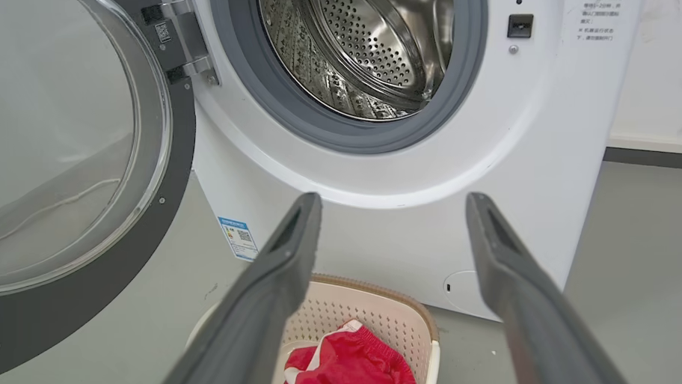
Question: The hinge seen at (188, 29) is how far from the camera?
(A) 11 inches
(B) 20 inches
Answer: (B) 20 inches

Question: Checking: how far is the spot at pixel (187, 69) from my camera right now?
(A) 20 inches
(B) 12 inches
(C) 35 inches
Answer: (A) 20 inches

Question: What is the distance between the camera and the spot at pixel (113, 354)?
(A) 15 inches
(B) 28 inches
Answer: (B) 28 inches

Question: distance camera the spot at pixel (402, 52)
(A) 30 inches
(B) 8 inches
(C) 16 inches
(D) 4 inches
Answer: (A) 30 inches

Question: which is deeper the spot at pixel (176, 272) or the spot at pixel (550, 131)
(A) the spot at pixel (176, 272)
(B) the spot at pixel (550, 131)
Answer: (A) the spot at pixel (176, 272)

